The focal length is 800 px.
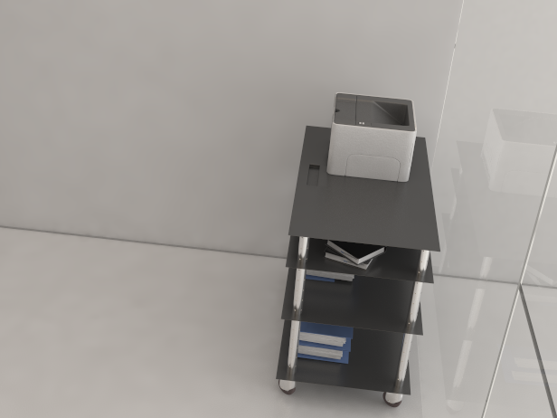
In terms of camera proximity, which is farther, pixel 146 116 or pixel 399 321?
pixel 146 116

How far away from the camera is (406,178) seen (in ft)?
11.2

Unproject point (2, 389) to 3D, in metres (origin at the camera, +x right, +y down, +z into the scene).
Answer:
(-1.17, 0.77, 3.39)

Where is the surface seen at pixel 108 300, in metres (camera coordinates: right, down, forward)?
(-0.84, 0.45, 3.95)

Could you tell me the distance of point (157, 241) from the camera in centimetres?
441

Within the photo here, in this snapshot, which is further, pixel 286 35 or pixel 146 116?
pixel 146 116

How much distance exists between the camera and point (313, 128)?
12.5ft

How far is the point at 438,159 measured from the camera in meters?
3.79

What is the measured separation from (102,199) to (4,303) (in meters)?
0.77

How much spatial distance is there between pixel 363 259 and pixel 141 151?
5.13 ft

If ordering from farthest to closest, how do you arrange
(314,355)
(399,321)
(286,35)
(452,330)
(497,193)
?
(286,35) > (314,355) > (399,321) > (452,330) > (497,193)

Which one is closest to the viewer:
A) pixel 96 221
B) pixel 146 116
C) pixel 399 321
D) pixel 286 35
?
pixel 399 321

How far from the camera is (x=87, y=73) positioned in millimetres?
3945

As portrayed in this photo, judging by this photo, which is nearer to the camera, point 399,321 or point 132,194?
point 399,321

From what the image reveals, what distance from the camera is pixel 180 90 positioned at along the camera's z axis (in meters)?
3.94

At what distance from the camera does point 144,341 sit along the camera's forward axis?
3712 millimetres

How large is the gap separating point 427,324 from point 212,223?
4.36 ft

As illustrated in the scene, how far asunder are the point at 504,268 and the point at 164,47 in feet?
7.16

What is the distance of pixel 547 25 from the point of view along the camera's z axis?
2085 millimetres

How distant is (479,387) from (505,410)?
0.33m

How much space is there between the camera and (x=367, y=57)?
3.77 m

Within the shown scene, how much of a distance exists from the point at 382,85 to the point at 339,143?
0.62 meters

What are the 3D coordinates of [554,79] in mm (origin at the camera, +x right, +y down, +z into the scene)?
(672, -316, 1962)
